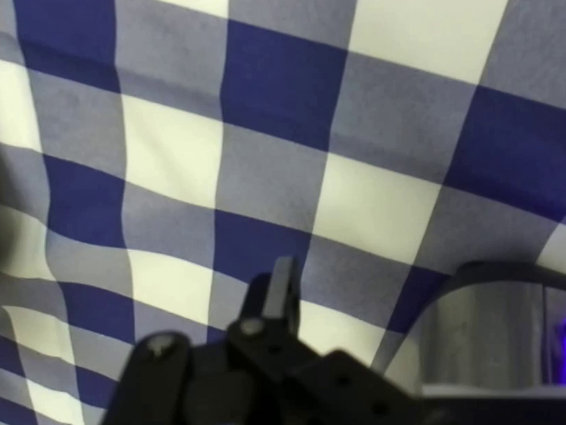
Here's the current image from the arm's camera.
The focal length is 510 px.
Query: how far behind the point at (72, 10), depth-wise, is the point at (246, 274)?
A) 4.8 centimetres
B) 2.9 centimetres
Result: A
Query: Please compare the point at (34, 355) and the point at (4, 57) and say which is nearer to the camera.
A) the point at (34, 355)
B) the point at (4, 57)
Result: B
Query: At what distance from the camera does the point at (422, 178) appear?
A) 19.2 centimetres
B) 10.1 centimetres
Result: A
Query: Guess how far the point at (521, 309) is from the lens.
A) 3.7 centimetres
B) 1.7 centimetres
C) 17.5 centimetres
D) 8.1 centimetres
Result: C
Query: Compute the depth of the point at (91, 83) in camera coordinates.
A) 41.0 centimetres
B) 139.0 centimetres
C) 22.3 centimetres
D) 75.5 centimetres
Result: C
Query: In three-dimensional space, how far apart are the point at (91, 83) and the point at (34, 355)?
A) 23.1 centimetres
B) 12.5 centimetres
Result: A
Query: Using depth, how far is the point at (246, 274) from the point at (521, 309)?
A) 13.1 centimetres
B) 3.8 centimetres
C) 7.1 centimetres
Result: A
